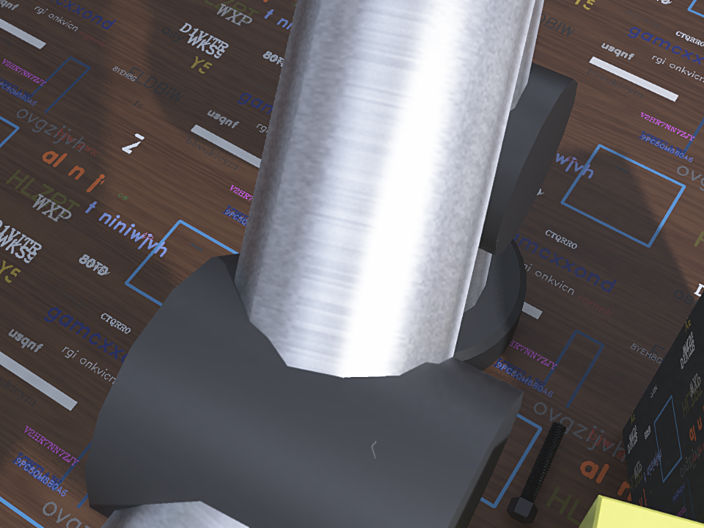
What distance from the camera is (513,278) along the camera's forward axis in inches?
22.27

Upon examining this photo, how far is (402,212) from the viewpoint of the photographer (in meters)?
0.257

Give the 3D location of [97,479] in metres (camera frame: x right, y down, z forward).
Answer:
(-0.064, 0.054, 0.266)

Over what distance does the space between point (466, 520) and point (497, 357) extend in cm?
28.3

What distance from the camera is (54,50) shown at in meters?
0.695

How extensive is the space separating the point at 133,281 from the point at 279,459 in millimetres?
376

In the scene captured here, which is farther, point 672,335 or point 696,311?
point 672,335

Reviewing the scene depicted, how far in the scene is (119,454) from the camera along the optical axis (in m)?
0.261

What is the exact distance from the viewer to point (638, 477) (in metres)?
0.526

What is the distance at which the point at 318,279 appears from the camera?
0.257 m

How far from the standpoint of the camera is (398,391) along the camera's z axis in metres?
0.256

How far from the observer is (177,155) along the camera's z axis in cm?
65.1

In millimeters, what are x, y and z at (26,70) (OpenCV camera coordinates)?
(-212, -125, 686)

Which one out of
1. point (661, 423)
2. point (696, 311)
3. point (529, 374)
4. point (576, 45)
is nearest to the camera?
point (696, 311)

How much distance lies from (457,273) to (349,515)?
6.7cm

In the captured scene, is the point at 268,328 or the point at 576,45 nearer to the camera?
the point at 268,328

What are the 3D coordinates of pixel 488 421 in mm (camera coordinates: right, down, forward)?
(33, 38, 254)

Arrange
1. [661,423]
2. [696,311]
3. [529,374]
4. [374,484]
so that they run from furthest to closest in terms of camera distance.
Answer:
[529,374] → [661,423] → [696,311] → [374,484]

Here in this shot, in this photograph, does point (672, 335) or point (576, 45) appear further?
point (576, 45)

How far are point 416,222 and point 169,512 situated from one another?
93 mm

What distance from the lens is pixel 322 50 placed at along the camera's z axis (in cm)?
26.2

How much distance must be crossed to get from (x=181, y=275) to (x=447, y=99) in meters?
0.374

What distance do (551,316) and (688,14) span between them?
25.4 centimetres
